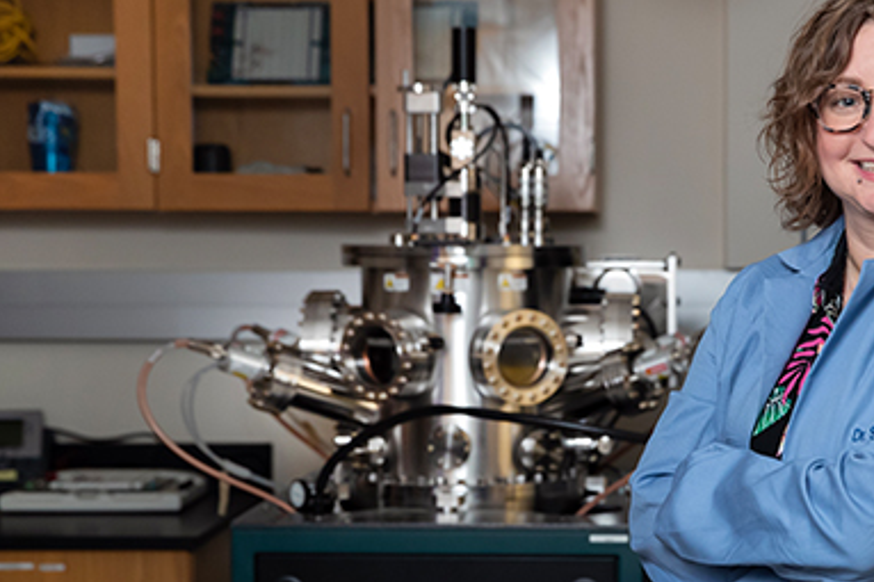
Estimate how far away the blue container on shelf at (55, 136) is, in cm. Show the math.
Edge pixels: (52, 100), (52, 173)
Actual size ~ 14.5 cm
Apparent size = 173 - 100 = 73 px
Focal length ~ 1130 px
Depth = focal length * actual size / apparent size = 1130 * 14.5 / 73 = 224.5 cm
